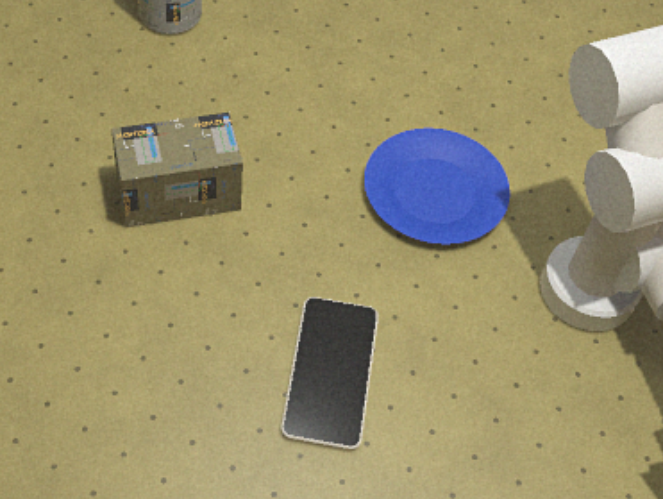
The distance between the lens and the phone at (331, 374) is 1013mm.
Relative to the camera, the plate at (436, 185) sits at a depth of 1162mm.
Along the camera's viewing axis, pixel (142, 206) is 1073mm out.
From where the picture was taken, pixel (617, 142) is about 933mm away.
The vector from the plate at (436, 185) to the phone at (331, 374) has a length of 267mm.
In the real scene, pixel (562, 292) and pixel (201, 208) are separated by 376mm, point to point.
